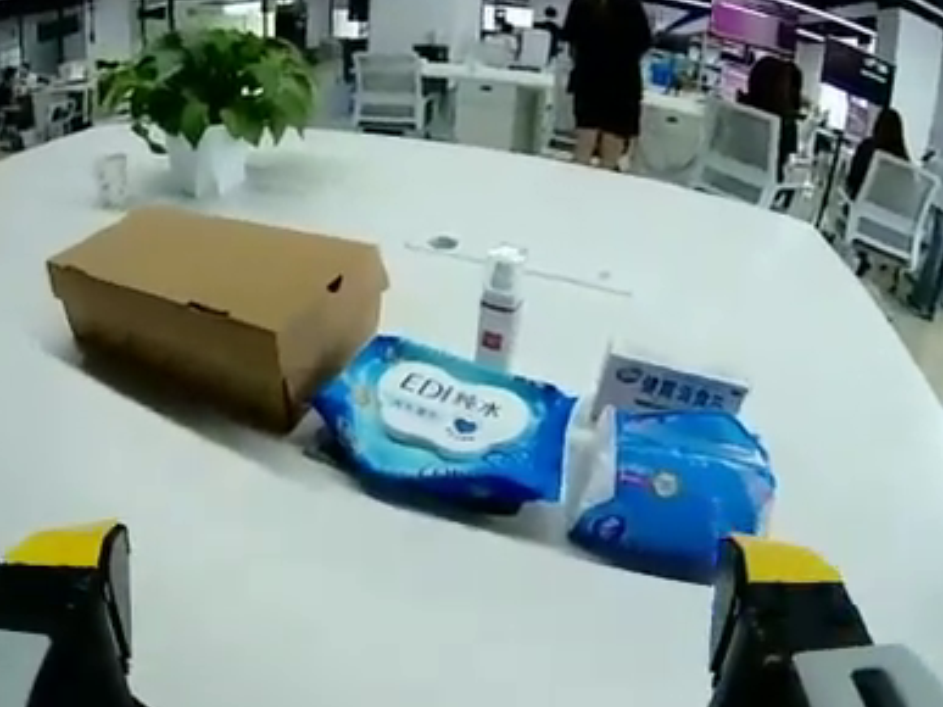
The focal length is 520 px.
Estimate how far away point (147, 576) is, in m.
0.25
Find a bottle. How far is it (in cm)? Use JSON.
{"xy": [505, 264], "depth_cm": 36.9}
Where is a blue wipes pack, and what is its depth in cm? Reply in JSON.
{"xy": [430, 422], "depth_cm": 33.7}
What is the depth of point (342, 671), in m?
0.21
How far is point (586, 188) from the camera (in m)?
0.96
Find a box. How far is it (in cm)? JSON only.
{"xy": [244, 313], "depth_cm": 33.8}
